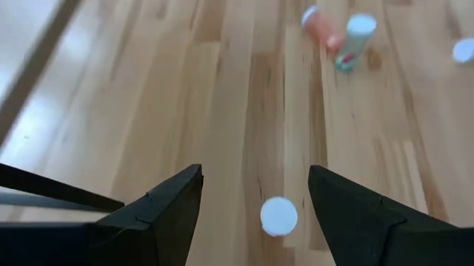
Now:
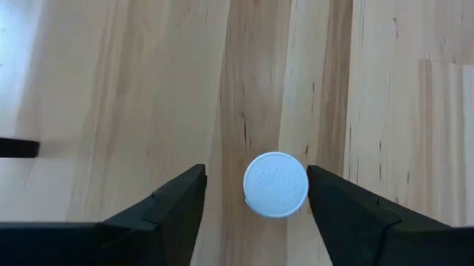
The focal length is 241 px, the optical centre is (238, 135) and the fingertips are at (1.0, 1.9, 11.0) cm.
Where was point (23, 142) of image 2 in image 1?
[115, 201]
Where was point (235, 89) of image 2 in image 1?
[252, 160]
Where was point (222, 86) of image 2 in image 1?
[244, 159]
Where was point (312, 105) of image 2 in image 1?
[303, 169]
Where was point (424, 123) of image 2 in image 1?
[383, 182]
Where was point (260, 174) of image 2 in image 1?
[271, 212]
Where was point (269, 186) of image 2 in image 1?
[277, 217]
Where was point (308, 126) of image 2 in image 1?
[302, 184]
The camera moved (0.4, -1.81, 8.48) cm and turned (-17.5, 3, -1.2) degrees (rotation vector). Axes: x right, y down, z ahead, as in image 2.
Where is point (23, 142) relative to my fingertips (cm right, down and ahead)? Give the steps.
In image 1: (115, 201)
Lens distortion: small
Corrected for the turn = (115, 201) rotated by (17.5, -3, 1.2) degrees = (103, 124)
Disparity in x = 103 - 23 = 80 px
Pixels from centre = 103 - 238 = -135 px
Depth = (focal length * move right - pixels from centre * move ahead) / disparity = (241 * 0.4 - (-135) * 8.48) / 80 = (96.4 - (-1144.8)) / 80 = 1241.2 / 80 = 15.5 cm
Right of the camera ~ -14.1 cm
Down from the camera ~ 0.5 cm
Offset = (right, down, depth) - fingertips = (-14.1, 0.5, 15.5) - (1.0, 1.9, 11.0) = (-15.1, -1.4, 4.5) cm
Is that point where the fingertips would close? no
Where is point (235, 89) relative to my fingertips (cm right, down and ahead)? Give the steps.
In image 1: (252, 160)
Lens distortion: small
Corrected for the turn = (252, 160) rotated by (17.5, -3, 1.2) degrees = (240, 86)
Disparity in x = 240 - 235 = 5 px, too small to triangulate
Depth by eye ~ 16.0 cm
Right of the camera = (x - centre x) * depth / focal length = (235 - 238) * 16.0 / 241 = -0.2 cm
Down from the camera = (y - centre y) * depth / focal length = (89 - 135) * 16.0 / 241 = -3.1 cm
Offset = (right, down, depth) - fingertips = (-0.2, -3.1, 16.0) - (1.0, 1.9, 11.0) = (-1.2, -5.0, 5.0) cm
Is that point where the fingertips would close? no
